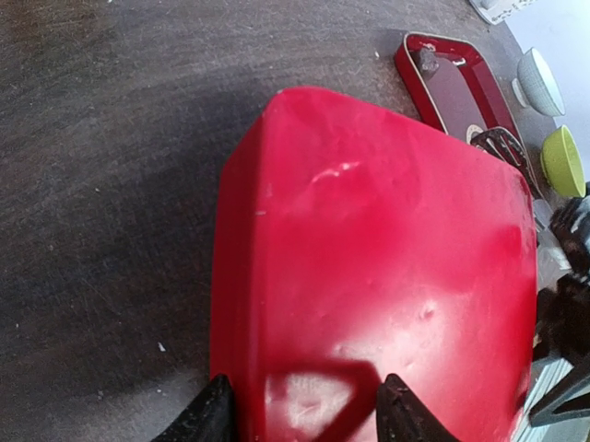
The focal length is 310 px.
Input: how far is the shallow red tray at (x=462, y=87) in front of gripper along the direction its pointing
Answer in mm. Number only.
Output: 253
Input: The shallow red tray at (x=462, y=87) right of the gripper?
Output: Yes
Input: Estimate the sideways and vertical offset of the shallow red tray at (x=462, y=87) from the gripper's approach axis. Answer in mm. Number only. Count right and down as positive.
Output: (166, -111)
